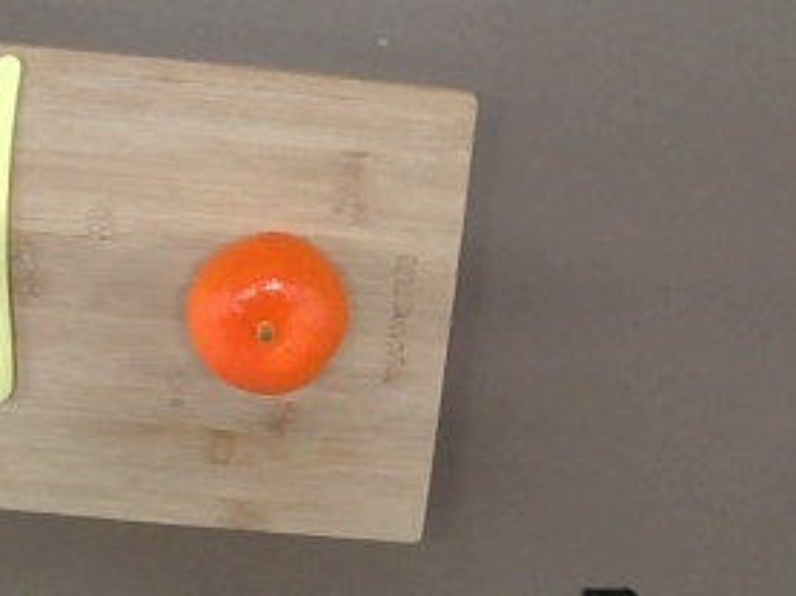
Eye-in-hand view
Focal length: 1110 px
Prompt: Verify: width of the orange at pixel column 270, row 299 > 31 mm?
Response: yep

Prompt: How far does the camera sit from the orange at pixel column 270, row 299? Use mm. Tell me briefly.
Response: Approximately 501 mm.

